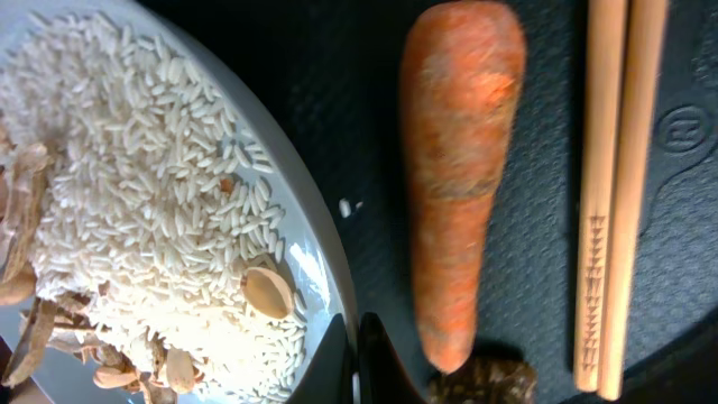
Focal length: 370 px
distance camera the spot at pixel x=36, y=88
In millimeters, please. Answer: 117
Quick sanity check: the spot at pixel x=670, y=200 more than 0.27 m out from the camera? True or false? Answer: False
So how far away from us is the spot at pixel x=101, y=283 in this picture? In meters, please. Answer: 0.129
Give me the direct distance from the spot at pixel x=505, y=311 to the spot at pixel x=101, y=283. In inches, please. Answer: 5.9
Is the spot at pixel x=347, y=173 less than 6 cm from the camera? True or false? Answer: False
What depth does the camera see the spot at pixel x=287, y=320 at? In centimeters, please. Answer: 11.8
